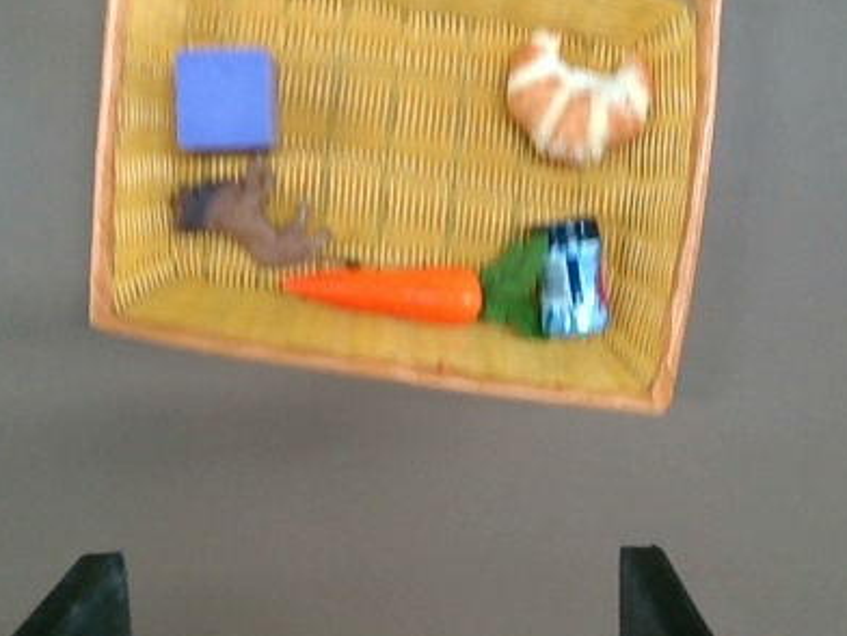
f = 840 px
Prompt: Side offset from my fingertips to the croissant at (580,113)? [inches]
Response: 4.4 in right

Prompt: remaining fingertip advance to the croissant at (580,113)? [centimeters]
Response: Roughly 40.8 cm

